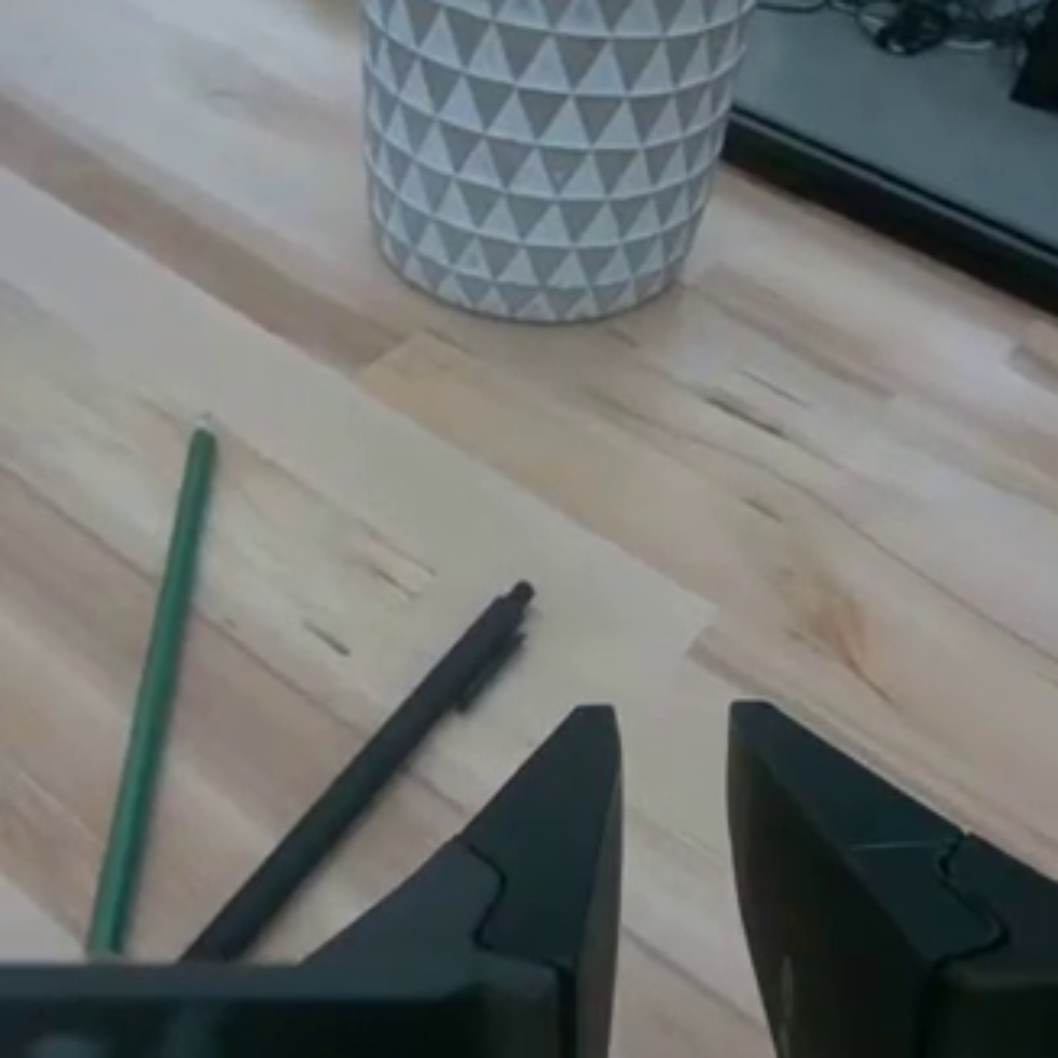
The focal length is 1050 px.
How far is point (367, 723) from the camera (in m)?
0.275
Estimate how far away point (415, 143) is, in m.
0.349
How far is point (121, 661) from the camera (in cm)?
27.8
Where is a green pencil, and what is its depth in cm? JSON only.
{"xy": [176, 584], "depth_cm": 29.2}
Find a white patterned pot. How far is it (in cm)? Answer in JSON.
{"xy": [551, 72], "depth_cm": 31.5}
